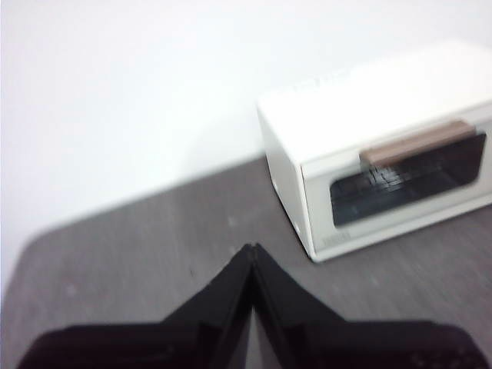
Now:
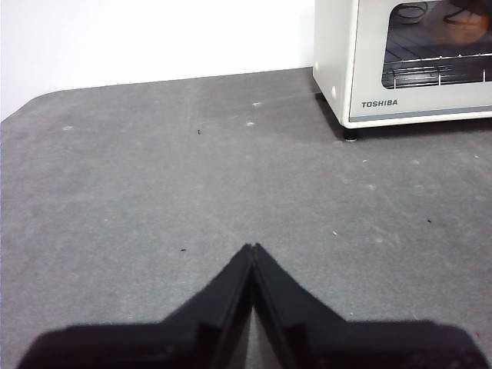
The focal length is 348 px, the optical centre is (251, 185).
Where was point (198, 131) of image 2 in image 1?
[191, 270]
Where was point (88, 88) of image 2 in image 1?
[71, 223]
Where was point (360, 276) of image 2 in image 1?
out of view
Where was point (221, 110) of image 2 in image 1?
[203, 235]
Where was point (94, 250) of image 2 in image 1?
out of view
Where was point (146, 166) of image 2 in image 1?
hidden
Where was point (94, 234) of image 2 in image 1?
out of view
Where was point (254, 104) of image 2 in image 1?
[230, 223]
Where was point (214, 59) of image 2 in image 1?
[181, 171]
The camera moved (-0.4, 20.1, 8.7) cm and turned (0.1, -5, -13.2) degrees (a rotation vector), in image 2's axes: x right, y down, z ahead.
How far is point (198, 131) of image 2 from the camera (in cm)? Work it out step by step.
Match in image 1: (191, 270)
Lens distortion: small
Corrected for the turn = (191, 270) rotated by (-0.1, 5, 13.2) degrees = (204, 257)
Shift in y = 257 − 131 = 126 px
Pixels from centre = 257 − 185 = 72 px
Depth = (focal length × move down − pixels from centre × move ahead) / shift = (348 × 20.1 − 72 × 8.7) / 126 = (6994.8 − 626.4) / 126 = 6368.4 / 126 = 50.5 cm
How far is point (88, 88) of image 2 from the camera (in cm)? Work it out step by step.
Match in image 1: (71, 223)
Lens distortion: small
Corrected for the turn = (71, 223) rotated by (-0.1, 5, 13.2) degrees = (104, 185)
Shift in y = 185 − 88 = 97 px
Pixels from centre = 185 − 185 = 0 px
Depth = (focal length × move down − pixels from centre × move ahead) / shift = (348 × 20.1 − 0 × 8.7) / 97 = (6994.8 − 0) / 97 = 6994.8 / 97 = 72.1 cm
